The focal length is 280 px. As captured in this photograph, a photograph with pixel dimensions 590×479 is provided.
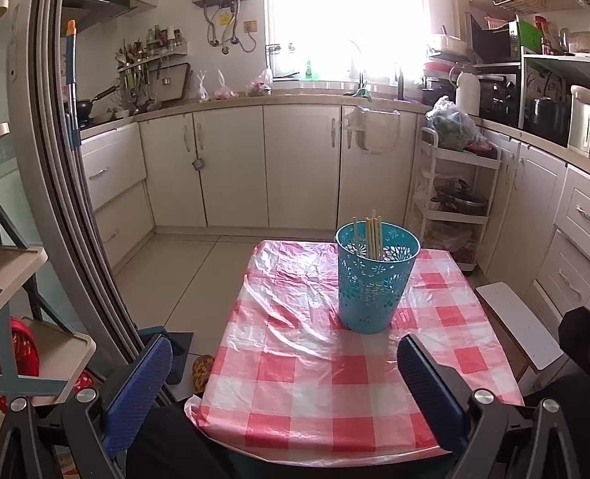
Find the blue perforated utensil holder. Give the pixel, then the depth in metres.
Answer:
(376, 277), 0.380 metres

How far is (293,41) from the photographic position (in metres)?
1.522

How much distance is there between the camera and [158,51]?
1.406m

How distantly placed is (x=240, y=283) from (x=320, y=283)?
0.748m

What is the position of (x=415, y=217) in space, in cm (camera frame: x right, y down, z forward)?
(57.6, -11.0, 125.2)

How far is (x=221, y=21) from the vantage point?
139.4 cm

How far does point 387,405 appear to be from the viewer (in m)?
0.321

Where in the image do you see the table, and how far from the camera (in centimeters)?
(358,385), 35.6 centimeters

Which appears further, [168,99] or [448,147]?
[168,99]

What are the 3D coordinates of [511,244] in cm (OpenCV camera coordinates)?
(92.2, 0.3, 92.6)

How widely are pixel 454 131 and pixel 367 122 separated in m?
0.372

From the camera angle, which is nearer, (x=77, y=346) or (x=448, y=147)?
(x=77, y=346)

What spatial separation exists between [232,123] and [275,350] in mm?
1171

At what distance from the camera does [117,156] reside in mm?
1139

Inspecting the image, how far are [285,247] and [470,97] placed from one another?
4.162ft

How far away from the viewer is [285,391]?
0.350 m

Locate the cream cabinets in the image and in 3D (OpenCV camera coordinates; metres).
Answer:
[299, 163], at (0.022, -0.375, 1.348)

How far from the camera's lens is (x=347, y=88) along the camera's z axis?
1629 mm

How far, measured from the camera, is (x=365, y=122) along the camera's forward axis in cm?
108.9
